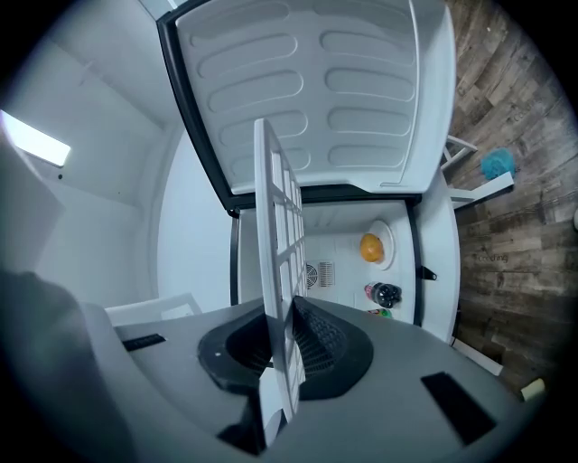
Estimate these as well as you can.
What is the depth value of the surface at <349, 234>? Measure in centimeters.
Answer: 48.1 cm.
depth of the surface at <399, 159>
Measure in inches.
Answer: 7.5 in.
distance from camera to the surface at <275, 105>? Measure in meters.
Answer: 0.151 m.
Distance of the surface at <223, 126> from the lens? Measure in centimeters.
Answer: 17.7 cm.
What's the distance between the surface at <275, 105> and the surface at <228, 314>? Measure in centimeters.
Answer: 24.0 cm.
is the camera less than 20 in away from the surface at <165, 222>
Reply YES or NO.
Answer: NO.
